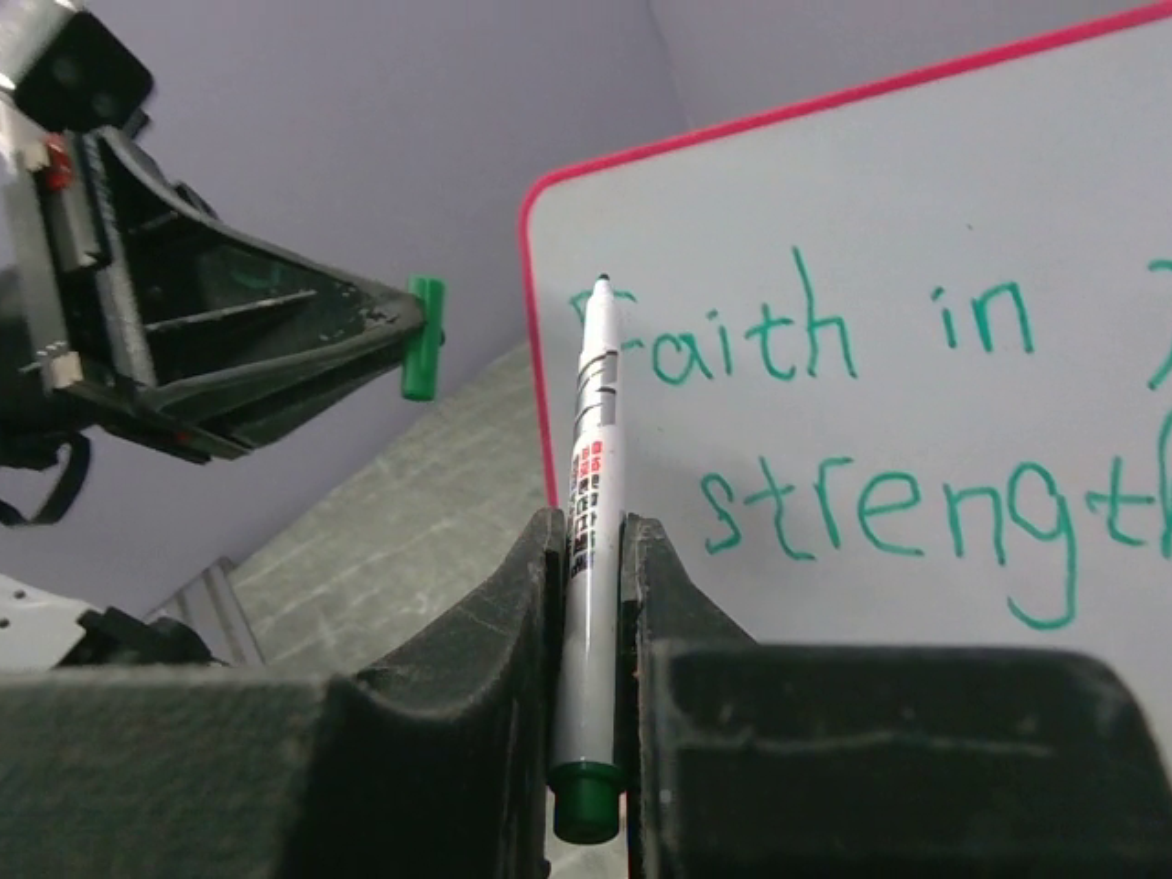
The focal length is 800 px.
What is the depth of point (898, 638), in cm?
31.0
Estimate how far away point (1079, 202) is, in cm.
26.1
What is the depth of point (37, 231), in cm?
23.2
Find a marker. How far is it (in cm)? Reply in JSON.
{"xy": [583, 773], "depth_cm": 9.9}
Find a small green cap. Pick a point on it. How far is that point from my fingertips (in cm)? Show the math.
Where the fingertips would meet: at (608, 536), depth ≈ 14.9 cm
Small green cap: at (427, 288), depth ≈ 25.1 cm
Forward = object depth - fingertip depth = 25.1 - 14.9 = 10.2 cm
Right of the fingertips ≈ -6.1 cm
Down from the fingertips ≈ -6.5 cm
Total distance = sqrt(forward^2 + right^2 + down^2) = sqrt(10.2^2 + (-6.1)^2 + (-6.5)^2) = 13.5 cm
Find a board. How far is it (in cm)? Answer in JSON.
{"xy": [1009, 279], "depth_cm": 27.5}
